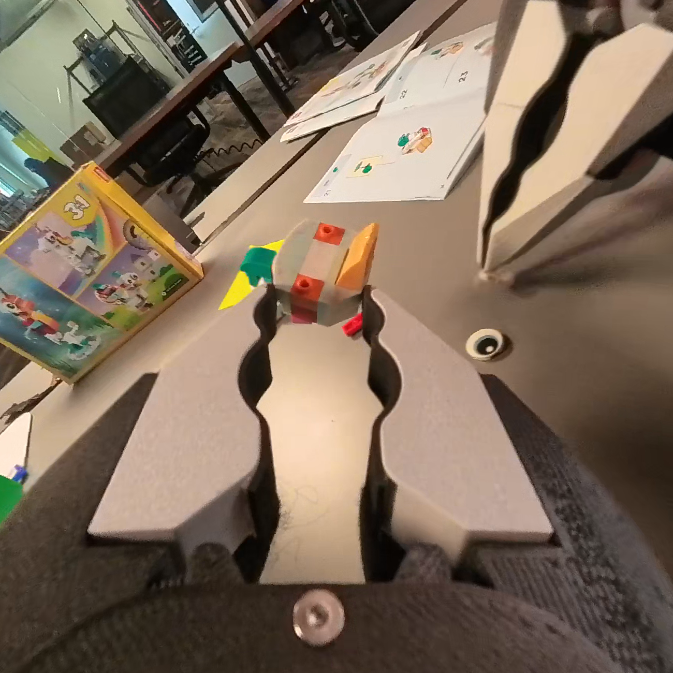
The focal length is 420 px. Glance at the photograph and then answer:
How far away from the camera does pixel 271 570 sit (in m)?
0.180

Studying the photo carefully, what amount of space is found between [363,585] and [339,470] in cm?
14.3

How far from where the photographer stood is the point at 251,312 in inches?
4.51

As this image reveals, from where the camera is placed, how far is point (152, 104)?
2.770 m

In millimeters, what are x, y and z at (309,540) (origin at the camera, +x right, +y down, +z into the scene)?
(-12, 88, 179)

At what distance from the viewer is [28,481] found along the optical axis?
0.368m

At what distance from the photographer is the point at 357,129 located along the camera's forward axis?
445mm

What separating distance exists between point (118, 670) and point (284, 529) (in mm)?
154

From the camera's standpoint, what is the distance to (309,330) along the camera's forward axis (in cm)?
27.3

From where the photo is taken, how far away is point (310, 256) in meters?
0.143

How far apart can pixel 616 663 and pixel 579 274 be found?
16.8cm

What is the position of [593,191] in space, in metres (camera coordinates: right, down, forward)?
(0.091, -0.052, 0.152)

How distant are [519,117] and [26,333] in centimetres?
46.1

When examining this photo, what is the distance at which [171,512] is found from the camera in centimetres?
6.5

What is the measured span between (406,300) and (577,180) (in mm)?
107

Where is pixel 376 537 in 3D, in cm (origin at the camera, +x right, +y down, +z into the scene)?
(1.5, 7.9, 16.4)

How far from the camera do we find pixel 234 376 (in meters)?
0.093
